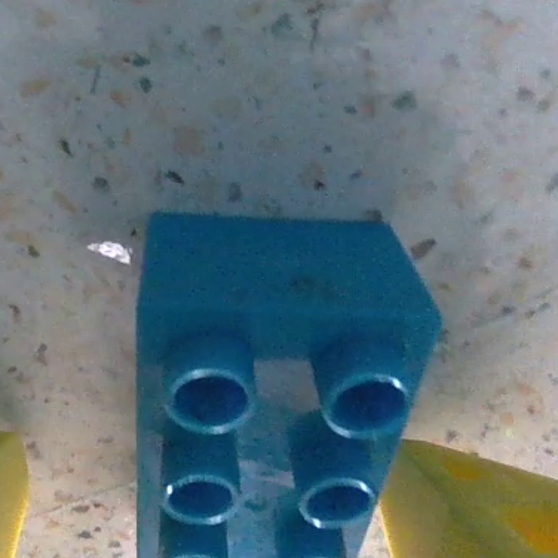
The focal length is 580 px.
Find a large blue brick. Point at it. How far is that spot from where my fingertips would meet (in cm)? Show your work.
Where the fingertips would meet: at (202, 468), depth ≈ 9.3 cm
Large blue brick: at (288, 331), depth ≈ 5.9 cm
Forward = object depth − fingertip depth = 5.9 − 9.3 = -3.4 cm
Right of the fingertips ≈ 0.8 cm
Down from the fingertips ≈ -2.7 cm
Straight-line distance = √(forward² + right² + down²) = √((-3.4)² + 0.8² + (-2.7)²) = 4.4 cm
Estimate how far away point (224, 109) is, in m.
0.066
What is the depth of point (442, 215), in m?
0.073
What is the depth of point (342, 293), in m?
0.061
